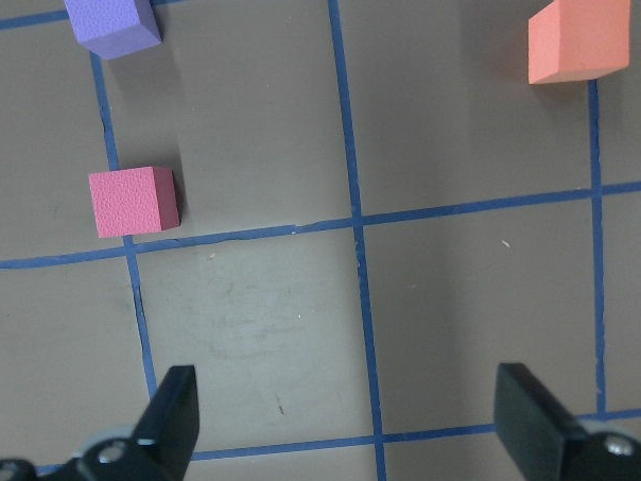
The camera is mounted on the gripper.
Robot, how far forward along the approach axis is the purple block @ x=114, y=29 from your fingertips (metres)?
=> Around 0.304 metres.
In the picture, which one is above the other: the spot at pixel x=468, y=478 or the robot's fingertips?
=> The robot's fingertips.
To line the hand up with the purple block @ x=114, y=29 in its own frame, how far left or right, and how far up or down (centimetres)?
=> Left 18.7 centimetres and up 17.2 centimetres.
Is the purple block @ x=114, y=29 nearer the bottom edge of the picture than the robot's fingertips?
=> No.
